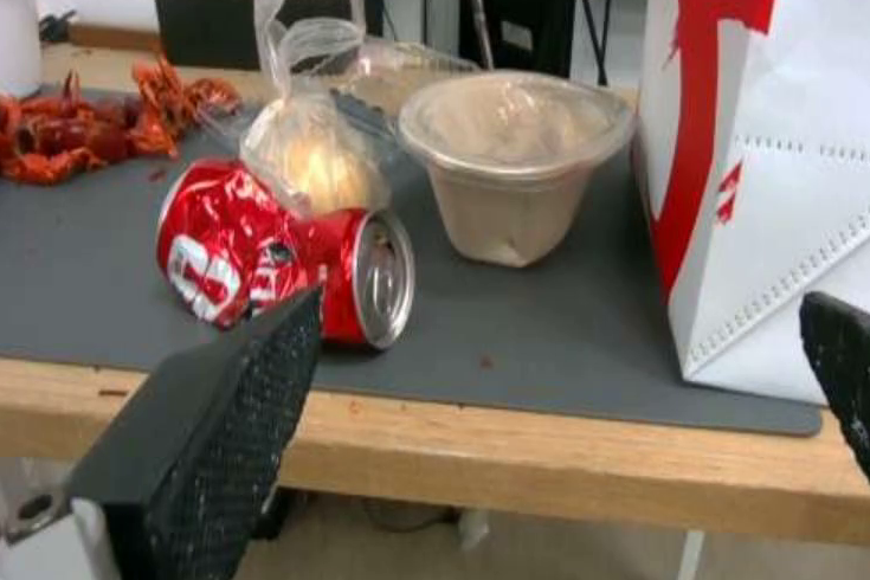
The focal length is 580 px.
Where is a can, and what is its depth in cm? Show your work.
Position in the image: (237, 251)
Edge pixels: (158, 234), (414, 269)
Size in pixels = √((414 − 158)² + (269 − 234)²) = 258 px
True size ≈ 13.8 cm
Depth = focal length × true size ÷ size in pixels = 580 × 13.8 ÷ 258 = 31.0 cm
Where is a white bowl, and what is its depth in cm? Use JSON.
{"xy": [458, 121], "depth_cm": 43.2}
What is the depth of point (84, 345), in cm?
29.8
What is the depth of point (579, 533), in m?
1.321
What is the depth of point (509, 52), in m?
2.783
